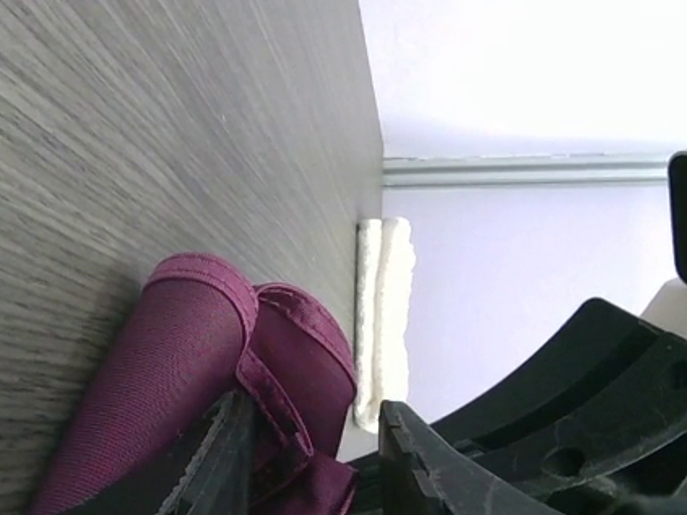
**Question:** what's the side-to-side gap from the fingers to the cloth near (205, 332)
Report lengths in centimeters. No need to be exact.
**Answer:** Left by 2 cm

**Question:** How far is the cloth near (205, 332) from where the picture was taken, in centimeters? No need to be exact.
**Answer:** Roughly 12 cm

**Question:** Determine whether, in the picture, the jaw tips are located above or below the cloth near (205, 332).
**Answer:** Below

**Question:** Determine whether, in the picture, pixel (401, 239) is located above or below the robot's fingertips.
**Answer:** Above

